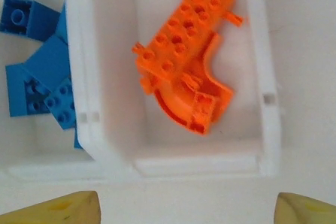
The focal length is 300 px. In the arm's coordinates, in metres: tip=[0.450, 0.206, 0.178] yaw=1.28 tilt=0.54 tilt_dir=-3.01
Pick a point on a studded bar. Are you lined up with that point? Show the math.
Studded bar: at (188, 37)
Where the gripper would land: (226, 152)
Gap right in the image ≈ -0.027 m
Gap up in the image ≈ 0.083 m
Image right, in the arm's axes = (cos(yaw), sin(yaw)) = (cos(1.28), sin(1.28)) = (0.287, 0.958)
Image up, in the arm's axes = (-sin(yaw), cos(yaw)) = (-0.958, 0.287)
Move = gap right × image right + gap up × image up = -0.027 × (0.287, 0.958) + 0.083 × (-0.958, 0.287) = (-0.087, -0.002) m
New position = tip + move = (0.450, 0.206) + (-0.087, -0.002) = (0.363, 0.204) m
Distance to move = √((-0.087)² + (-0.002)²) = 0.087 m
Lined up (within 0.02 m)? 0.087 ≥ 0.02, so no
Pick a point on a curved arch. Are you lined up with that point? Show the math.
Curved arch: at (196, 98)
Where the gripper would land: (226, 152)
Gap right in the image ≈ -0.024 m
Gap up in the image ≈ 0.040 m
Image right, in the arm's axes = (cos(yaw), sin(yaw)) = (cos(1.28), sin(1.28)) = (0.287, 0.958)
Image up, in the arm's axes = (-sin(yaw), cos(yaw)) = (-0.958, 0.287)
Move = gap right × image right + gap up × image up = -0.024 × (0.287, 0.958) + 0.040 × (-0.958, 0.287) = (-0.045, -0.012) m
New position = tip + move = (0.450, 0.206) + (-0.045, -0.012) = (0.405, 0.194) m
Distance to move = √((-0.045)² + (-0.012)²) = 0.047 m
Lined up (within 0.02 m)? 0.047 ≥ 0.02, so no
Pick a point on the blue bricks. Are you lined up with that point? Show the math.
Blue bricks: at (40, 80)
Where the gripper would land: (226, 152)
Gap right in the image ≈ -0.152 m
Gap up in the image ≈ 0.054 m
Image right, in the arm's axes = (cos(yaw), sin(yaw)) = (cos(1.28), sin(1.28)) = (0.287, 0.958)
Image up, in the arm's axes = (-sin(yaw), cos(yaw)) = (-0.958, 0.287)
Move = gap right × image right + gap up × image up = -0.152 × (0.287, 0.958) + 0.054 × (-0.958, 0.287) = (-0.095, -0.130) m
New position = tip + move = (0.450, 0.206) + (-0.095, -0.130) = (0.355, 0.076) m
Distance to move = √((-0.095)² + (-0.130)²) = 0.161 m
Lined up (within 0.02 m)? 0.161 ≥ 0.02, so no
